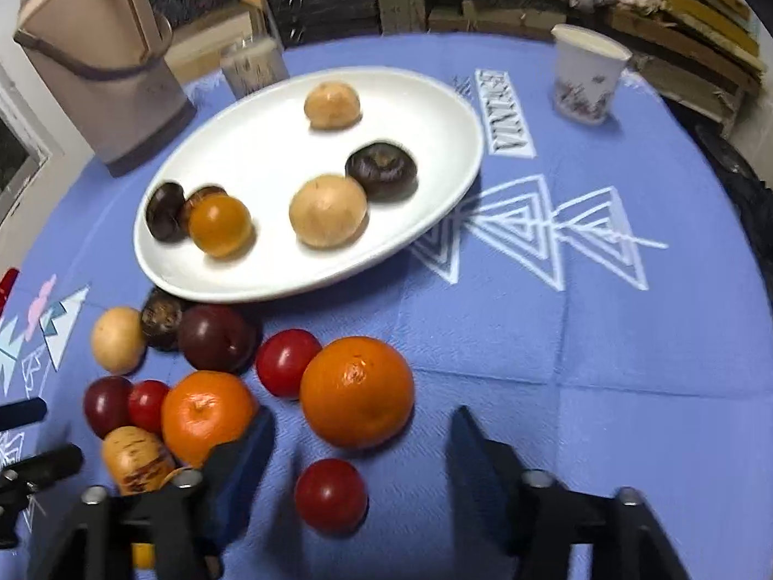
If every pixel's x is replaced by image width minus x, does the paper cup then sit to the right or left of the dark chestnut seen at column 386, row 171? left
Switching sharp focus from the dark chestnut to the mandarin seen at column 358, row 387, should the focus distance move farther or nearer? nearer
If the paper cup tows the dark chestnut behind it, which way is the pair heading in the image, left or right? right
